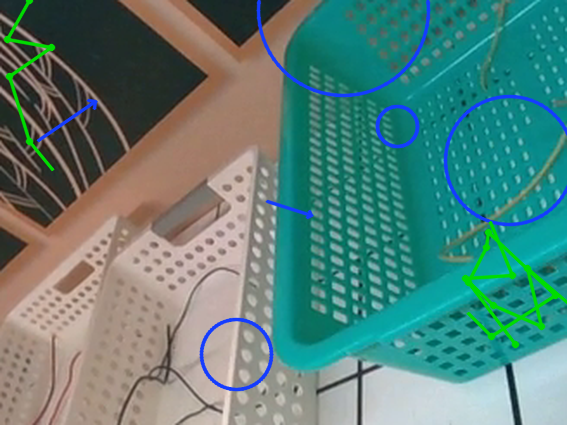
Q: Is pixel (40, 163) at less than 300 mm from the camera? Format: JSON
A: {"estimate": false}
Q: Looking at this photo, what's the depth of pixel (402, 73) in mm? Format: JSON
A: {"estimate_mm": 573}
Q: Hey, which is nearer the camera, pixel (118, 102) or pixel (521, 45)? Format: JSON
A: {"estimate": "pixel (521, 45)"}
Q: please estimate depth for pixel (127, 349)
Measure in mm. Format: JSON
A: {"estimate_mm": 604}
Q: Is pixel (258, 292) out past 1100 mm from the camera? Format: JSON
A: {"estimate": false}
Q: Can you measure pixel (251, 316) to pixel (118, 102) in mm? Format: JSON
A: {"estimate_mm": 340}
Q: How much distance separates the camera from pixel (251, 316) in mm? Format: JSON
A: {"estimate_mm": 430}
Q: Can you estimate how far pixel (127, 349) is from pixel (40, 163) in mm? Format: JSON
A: {"estimate_mm": 260}
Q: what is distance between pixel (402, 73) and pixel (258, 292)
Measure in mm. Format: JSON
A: {"estimate_mm": 236}
